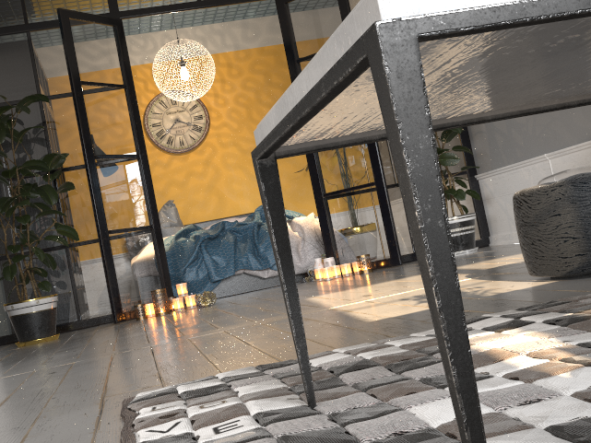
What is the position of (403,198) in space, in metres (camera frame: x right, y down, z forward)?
(0.10, -0.02, 0.72)

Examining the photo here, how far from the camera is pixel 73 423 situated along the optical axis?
5.98 feet

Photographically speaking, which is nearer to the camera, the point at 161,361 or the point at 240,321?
the point at 161,361

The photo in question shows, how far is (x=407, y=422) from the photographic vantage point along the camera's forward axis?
1.15 m

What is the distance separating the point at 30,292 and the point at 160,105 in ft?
11.3

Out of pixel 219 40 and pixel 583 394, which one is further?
pixel 219 40

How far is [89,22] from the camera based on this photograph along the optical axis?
6.05 metres

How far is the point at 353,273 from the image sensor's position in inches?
253

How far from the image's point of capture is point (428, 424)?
114 centimetres

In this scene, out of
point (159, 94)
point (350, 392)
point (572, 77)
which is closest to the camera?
point (572, 77)

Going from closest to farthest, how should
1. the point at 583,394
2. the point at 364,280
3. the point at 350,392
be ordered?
the point at 583,394, the point at 350,392, the point at 364,280

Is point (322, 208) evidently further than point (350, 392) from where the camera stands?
Yes

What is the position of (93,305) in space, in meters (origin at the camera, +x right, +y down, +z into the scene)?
(-1.53, 0.63, 6.15)

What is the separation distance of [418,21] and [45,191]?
533 cm

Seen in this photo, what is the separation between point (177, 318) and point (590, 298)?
337 cm

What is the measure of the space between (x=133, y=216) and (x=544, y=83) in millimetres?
5106

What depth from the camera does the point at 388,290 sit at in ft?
13.1

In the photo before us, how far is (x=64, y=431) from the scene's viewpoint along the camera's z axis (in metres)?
1.75

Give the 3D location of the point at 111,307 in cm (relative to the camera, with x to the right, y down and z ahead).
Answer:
(-130, 60, 574)

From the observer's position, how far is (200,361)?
99.7 inches

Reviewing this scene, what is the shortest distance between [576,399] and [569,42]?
1.60 ft

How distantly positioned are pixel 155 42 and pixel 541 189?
6913 millimetres

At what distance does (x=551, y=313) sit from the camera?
1.94 m
